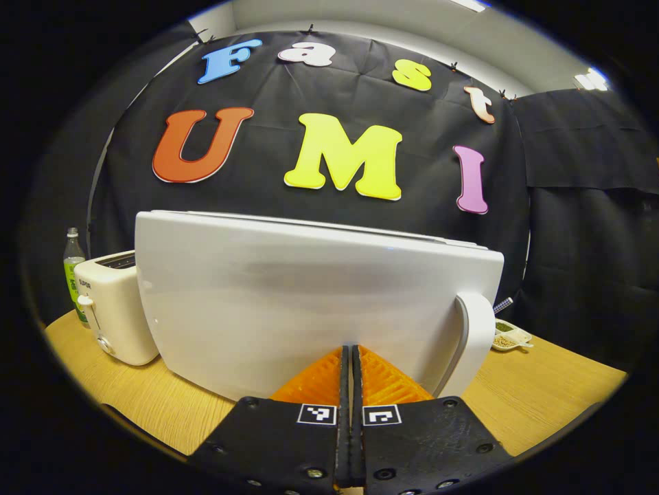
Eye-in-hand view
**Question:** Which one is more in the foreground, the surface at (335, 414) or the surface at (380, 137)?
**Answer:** The surface at (335, 414)

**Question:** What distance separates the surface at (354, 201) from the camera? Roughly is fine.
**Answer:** Roughly 611 mm

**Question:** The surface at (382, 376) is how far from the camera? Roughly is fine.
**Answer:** Roughly 96 mm

